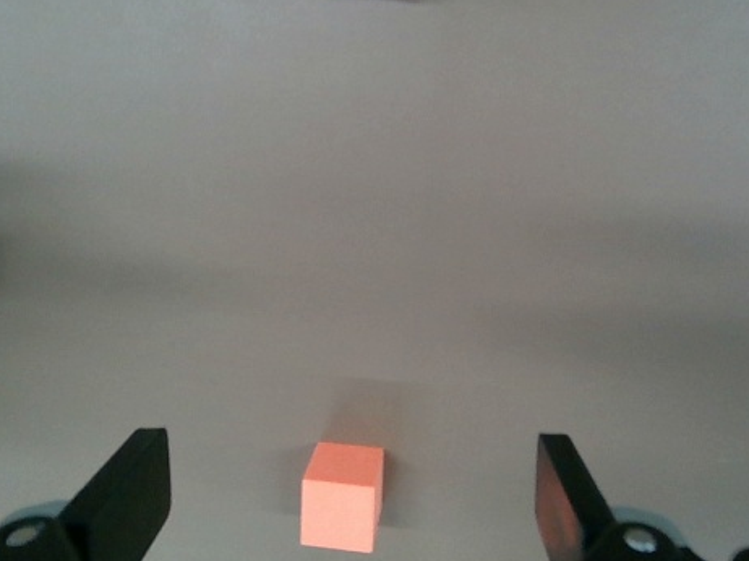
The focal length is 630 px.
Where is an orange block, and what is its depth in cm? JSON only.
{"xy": [342, 493], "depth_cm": 51.1}
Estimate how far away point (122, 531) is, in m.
0.125
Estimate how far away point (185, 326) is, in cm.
55.3
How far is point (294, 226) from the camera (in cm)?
52.4
